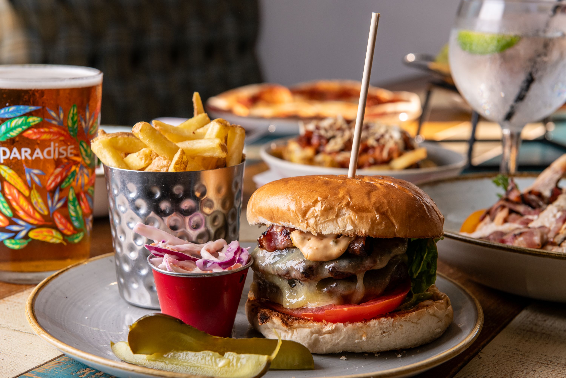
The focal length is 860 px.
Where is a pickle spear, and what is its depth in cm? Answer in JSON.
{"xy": [199, 340], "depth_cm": 42.8}
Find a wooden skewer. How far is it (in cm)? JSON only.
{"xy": [364, 94], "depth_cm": 49.2}
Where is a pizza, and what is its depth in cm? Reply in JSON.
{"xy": [316, 102], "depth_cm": 133.4}
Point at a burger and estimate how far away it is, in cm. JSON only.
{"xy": [346, 263], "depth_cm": 46.7}
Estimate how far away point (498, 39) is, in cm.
63.7
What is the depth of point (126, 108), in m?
1.480
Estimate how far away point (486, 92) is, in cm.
66.7
